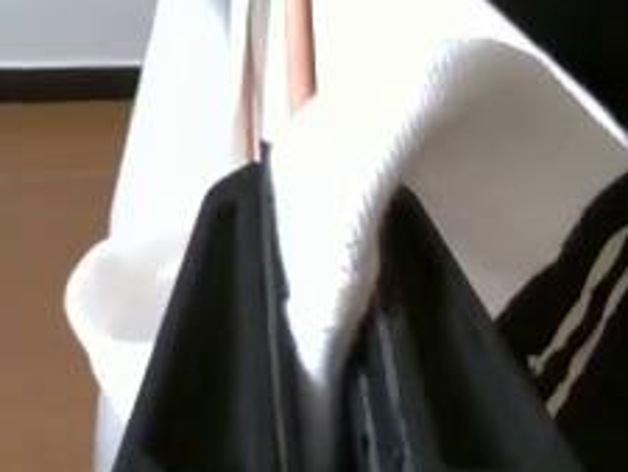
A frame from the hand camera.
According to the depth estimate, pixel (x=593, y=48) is 55 centimeters from the camera.
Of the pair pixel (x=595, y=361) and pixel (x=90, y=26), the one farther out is pixel (x=90, y=26).
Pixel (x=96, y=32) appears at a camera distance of 196 centimeters.
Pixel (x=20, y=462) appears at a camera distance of 131 centimeters.
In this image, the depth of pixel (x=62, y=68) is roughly 198 centimeters.
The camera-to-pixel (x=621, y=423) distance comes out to 69 centimeters.
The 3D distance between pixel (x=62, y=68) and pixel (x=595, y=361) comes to 158 centimeters.
